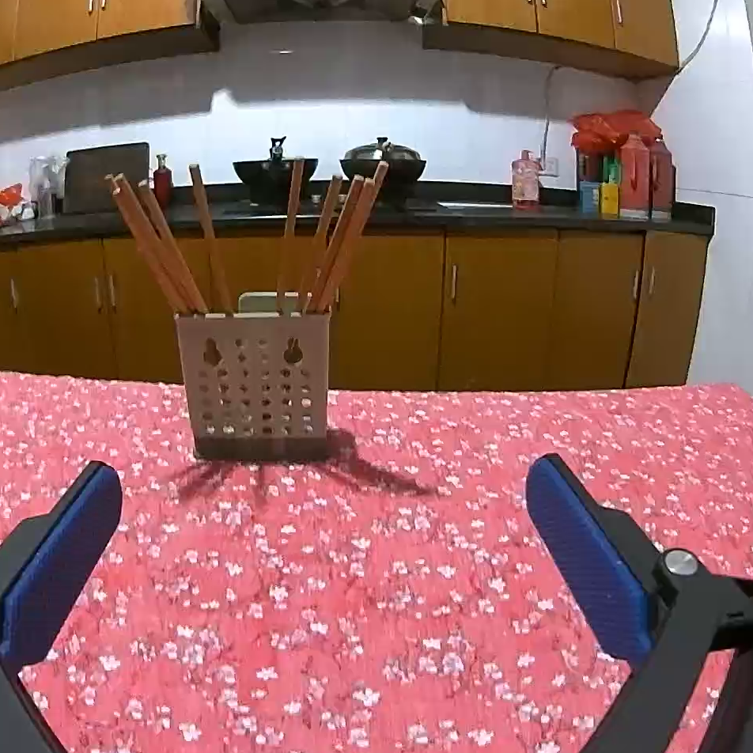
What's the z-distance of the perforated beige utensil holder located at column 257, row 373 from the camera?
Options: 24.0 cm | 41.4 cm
41.4 cm
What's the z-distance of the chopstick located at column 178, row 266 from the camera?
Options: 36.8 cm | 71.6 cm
36.8 cm
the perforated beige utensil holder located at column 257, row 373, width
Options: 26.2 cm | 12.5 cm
12.5 cm
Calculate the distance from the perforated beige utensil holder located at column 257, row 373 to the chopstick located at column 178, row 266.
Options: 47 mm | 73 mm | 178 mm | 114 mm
114 mm
